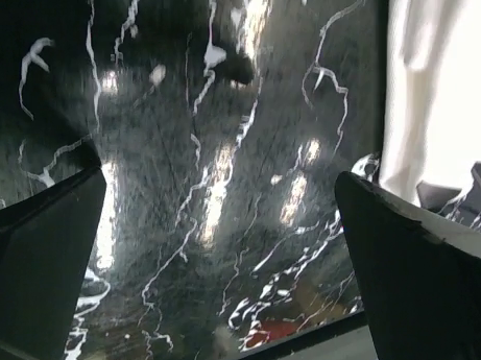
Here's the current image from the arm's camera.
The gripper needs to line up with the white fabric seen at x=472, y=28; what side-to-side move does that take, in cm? right by 9.8 centimetres
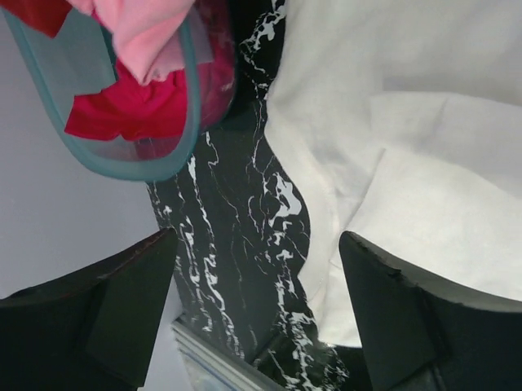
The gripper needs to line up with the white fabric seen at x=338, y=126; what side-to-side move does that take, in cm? right by 5.2 centimetres
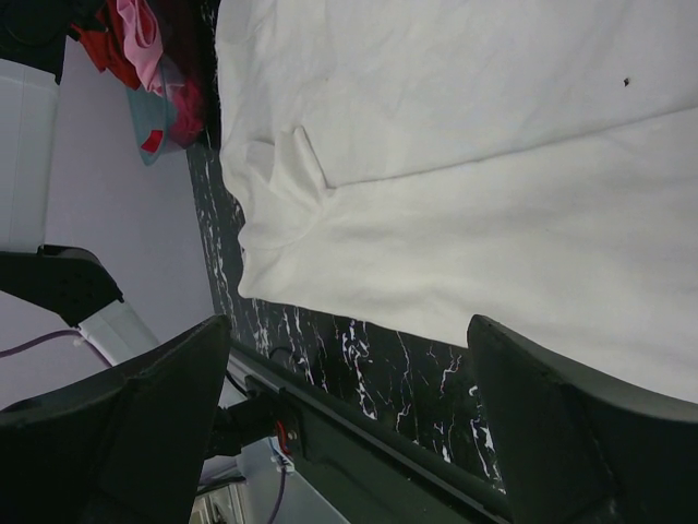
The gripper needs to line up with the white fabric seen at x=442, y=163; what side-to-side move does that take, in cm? right by 6.2 centimetres
